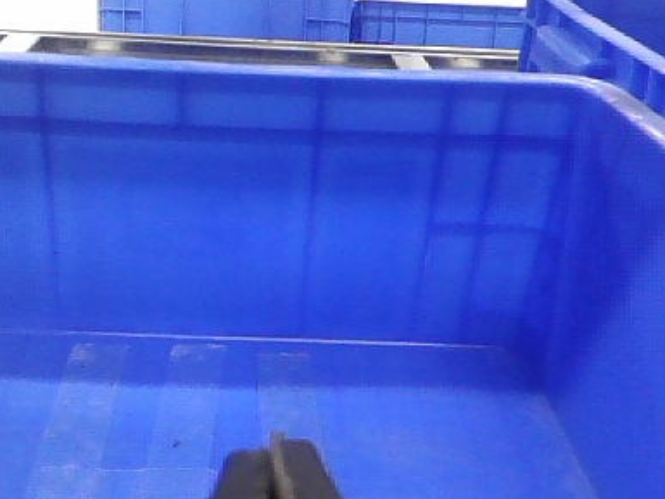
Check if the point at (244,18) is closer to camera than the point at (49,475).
nope
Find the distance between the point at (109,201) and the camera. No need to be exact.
42 centimetres
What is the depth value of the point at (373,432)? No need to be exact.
41 centimetres
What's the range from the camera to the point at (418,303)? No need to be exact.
46 centimetres
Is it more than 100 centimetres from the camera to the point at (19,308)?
nope
